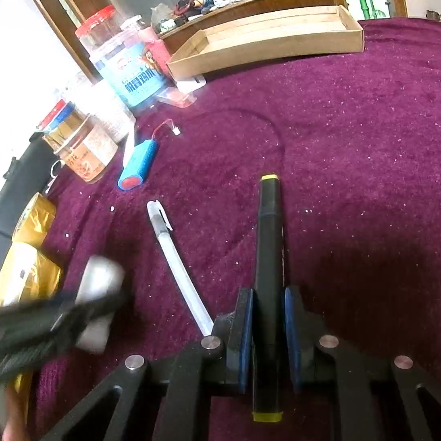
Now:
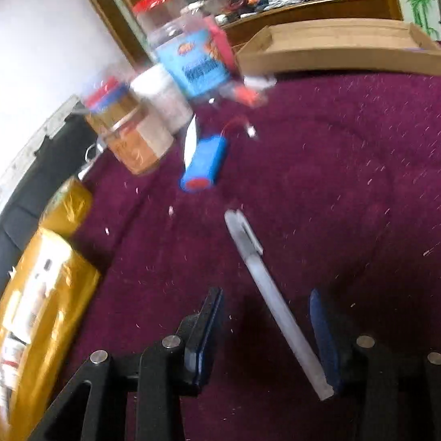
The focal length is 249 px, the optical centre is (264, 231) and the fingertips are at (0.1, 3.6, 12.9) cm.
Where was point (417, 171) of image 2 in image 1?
[311, 139]
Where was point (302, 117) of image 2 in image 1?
[219, 110]
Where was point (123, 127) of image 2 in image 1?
[73, 143]
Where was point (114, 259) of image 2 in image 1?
[72, 258]
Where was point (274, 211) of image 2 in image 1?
[185, 195]
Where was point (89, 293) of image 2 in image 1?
[54, 289]
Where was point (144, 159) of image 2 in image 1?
[93, 168]
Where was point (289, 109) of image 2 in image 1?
[211, 104]
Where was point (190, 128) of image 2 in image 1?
[130, 135]
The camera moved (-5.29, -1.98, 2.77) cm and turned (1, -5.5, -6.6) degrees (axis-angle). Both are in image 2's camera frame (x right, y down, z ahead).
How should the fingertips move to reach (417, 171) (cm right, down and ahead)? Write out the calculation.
Same point in image 1: (311, 139)
Lens distortion: too large to triangulate
Depth ≈ 16.1 cm
Right of the camera ≈ 11.8 cm
Down from the camera ≈ -4.7 cm
From the fingertips = (right, down, depth) − fingertips = (11.8, -4.7, 16.1) − (0.1, 3.6, 12.9) = (11.7, -8.3, 3.2) cm
Between the fingers? no
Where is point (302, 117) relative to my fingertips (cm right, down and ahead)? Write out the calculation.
Same point in image 1: (219, 110)
Lens distortion: too large to triangulate
Depth ≈ 25.3 cm
Right of the camera ≈ 4.2 cm
Down from the camera ≈ -12.7 cm
From the fingertips = (right, down, depth) − fingertips = (4.2, -12.7, 25.3) − (0.1, 3.6, 12.9) = (4.1, -16.3, 12.4) cm
Between the fingers? no
